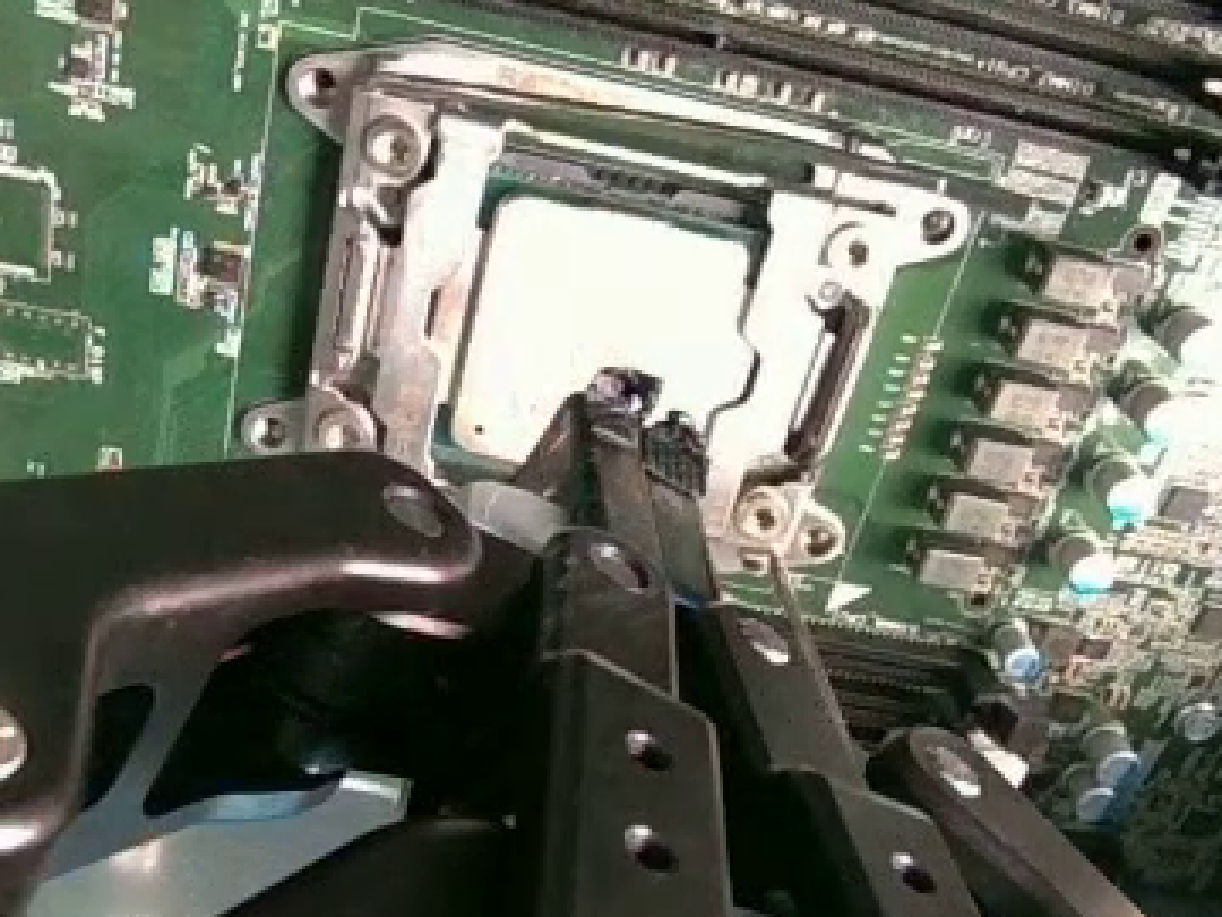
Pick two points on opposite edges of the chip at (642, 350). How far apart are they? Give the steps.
Physical size ~ 4.3 cm
Edge pixels: (474, 315), (746, 373)
Size in the image = sqrt((746 - 474)**2 + (373 - 315)**2) = 278 px
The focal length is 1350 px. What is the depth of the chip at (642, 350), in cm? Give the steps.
Depth = focal length * physical size / size in the image = 1350 * 4.3 / 278 = 20.9 cm
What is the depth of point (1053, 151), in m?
0.197
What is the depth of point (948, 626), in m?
0.239
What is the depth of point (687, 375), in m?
0.207
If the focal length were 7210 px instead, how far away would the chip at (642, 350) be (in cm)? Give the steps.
Depth = focal length * physical size / size in the image = 7210 * 4.3 / 278 = 111.5 cm
